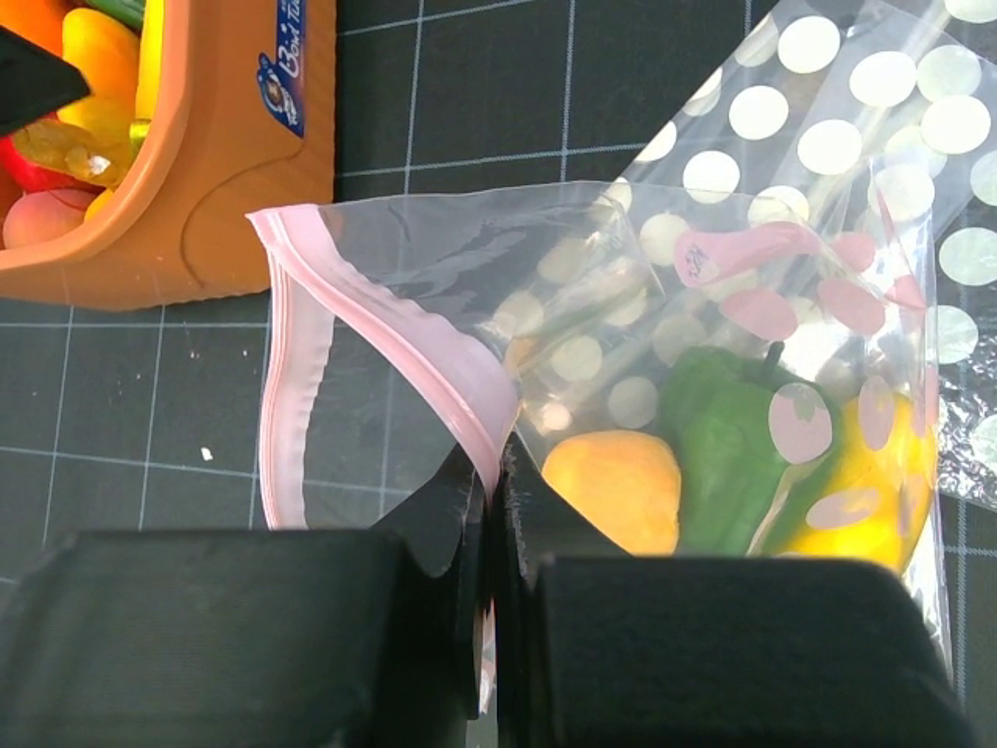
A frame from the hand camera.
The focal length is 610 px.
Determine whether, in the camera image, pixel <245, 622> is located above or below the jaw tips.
In the camera image, pixel <245, 622> is below the jaw tips.
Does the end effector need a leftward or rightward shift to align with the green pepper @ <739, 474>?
The answer is right.
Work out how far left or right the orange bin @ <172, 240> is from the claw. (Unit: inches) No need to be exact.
My estimate is 6 in left.
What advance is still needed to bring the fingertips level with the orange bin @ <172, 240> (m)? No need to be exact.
Something like 0.16 m.
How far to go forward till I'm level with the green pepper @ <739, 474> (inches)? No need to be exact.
Around 2 in to go.
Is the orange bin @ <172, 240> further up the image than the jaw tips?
Yes.
